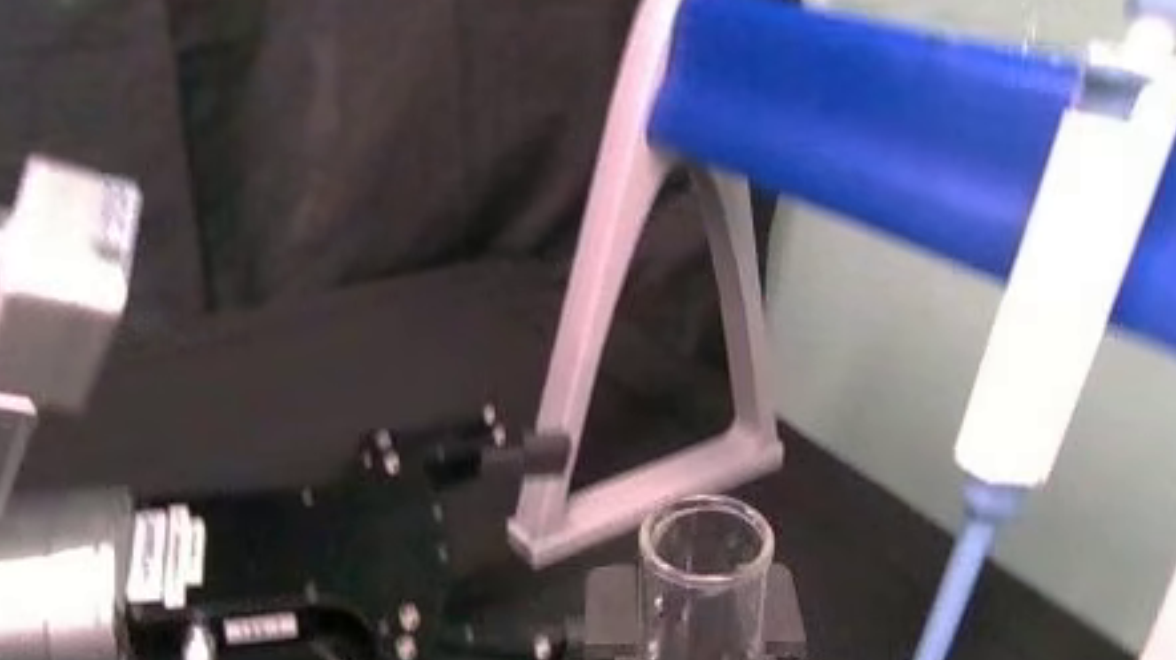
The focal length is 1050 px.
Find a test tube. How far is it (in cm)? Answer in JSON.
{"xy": [703, 544], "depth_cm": 14.6}
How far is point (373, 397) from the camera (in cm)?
65.4
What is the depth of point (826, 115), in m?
0.38
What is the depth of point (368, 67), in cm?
73.2
